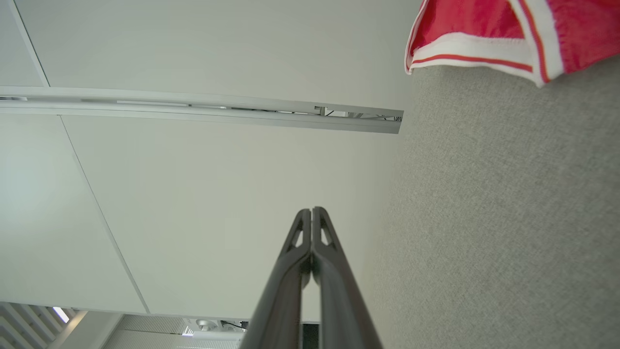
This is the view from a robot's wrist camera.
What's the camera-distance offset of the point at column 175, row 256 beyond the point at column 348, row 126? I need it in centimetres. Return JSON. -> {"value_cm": 26.6}
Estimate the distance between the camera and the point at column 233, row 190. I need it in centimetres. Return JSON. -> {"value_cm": 80.1}
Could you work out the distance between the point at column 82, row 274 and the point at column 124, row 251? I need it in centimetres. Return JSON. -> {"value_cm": 29.9}
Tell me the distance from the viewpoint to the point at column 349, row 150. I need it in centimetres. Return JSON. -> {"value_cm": 72.7}
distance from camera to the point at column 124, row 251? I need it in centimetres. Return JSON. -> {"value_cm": 95.3}
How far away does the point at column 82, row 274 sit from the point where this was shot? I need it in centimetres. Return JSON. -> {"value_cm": 102.9}
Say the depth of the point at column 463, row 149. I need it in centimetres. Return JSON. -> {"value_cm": 21.6}
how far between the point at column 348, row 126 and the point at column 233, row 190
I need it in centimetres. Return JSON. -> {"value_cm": 42.4}
